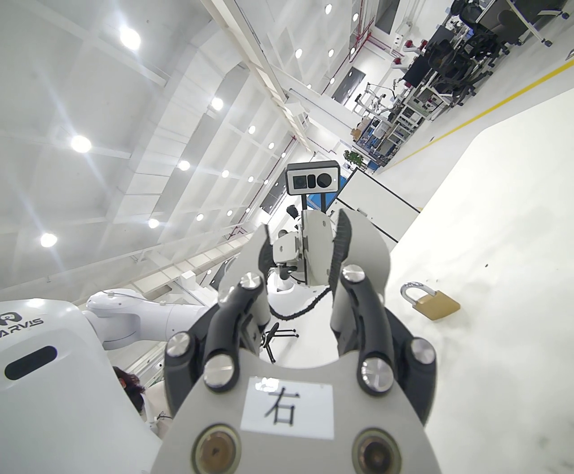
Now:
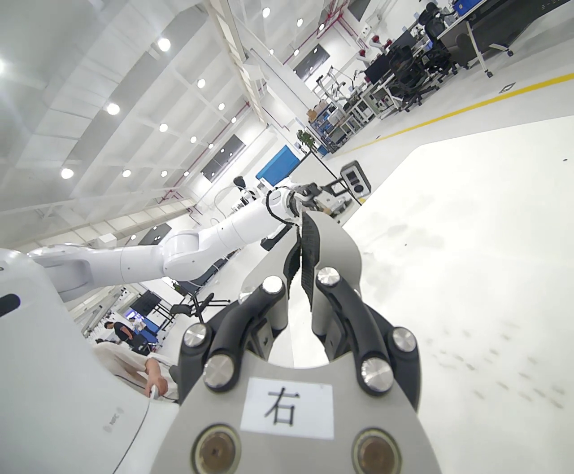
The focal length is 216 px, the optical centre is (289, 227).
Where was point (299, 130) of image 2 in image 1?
[346, 150]
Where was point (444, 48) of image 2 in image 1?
[487, 31]
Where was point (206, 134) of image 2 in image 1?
[261, 172]
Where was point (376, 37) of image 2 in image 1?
[408, 42]
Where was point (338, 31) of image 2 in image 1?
[369, 49]
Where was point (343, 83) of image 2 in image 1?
[383, 95]
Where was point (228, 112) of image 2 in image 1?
[278, 149]
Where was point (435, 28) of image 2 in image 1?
[471, 16]
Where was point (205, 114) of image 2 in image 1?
[258, 155]
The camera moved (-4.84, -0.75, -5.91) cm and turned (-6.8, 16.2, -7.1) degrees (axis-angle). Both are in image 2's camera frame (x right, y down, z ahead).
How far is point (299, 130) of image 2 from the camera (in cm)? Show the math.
Match in image 1: (346, 150)
Lens distortion: small
With the camera's turn undone = (346, 150) rotated by (6.8, -16.2, 7.1) degrees = (296, 128)
Parallax in x = 296 − 299 = -3 px, too small to triangulate
Estimated depth ≈ 604.6 cm
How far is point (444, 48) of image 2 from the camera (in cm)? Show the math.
Match in image 1: (487, 31)
Lens distortion: too large to triangulate
Estimated depth ≈ 349.8 cm
